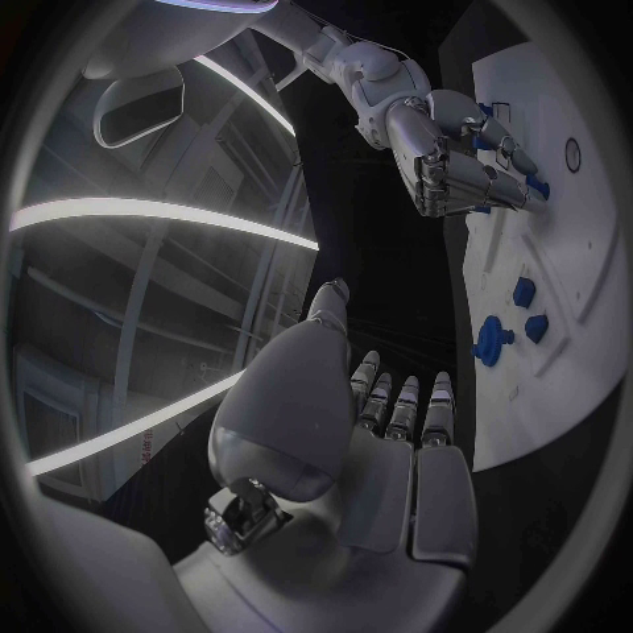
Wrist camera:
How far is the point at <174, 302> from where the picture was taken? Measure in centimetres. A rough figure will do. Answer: 184 centimetres
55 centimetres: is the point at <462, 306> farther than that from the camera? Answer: No
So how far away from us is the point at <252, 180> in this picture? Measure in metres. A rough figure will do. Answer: 2.46 metres
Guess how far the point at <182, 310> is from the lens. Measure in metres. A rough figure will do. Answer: 1.94 metres
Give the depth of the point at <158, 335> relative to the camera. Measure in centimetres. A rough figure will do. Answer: 176 centimetres
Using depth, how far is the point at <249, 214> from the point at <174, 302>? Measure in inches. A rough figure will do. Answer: 61 inches
